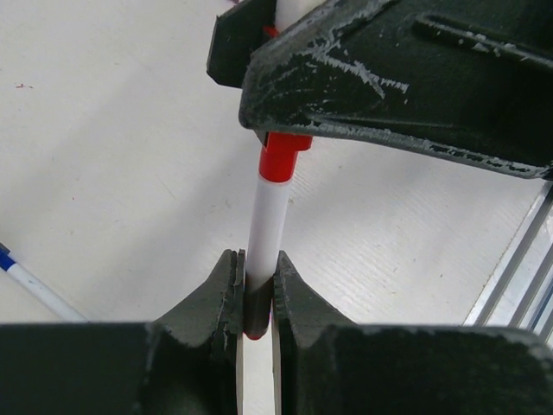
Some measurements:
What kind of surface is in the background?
A plain, pale, flat surface
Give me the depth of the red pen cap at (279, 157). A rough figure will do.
approx. 0.09m
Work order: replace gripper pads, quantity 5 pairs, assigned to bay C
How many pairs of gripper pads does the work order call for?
The work order calls for 5 pairs of gripper pads.
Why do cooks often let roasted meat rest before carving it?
Resting lets the juices settle back into the meat, so less runs out when it is cut.
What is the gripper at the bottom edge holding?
A white and red pen-like object
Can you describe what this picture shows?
Dark gripper fingers at the bottom hold a white and red pen-like object, another scuffed dark gripper is at its upper end, and a white and blue pen-like object lies on a pale surface to the left.
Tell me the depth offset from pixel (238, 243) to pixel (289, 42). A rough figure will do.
approx. -0.23m
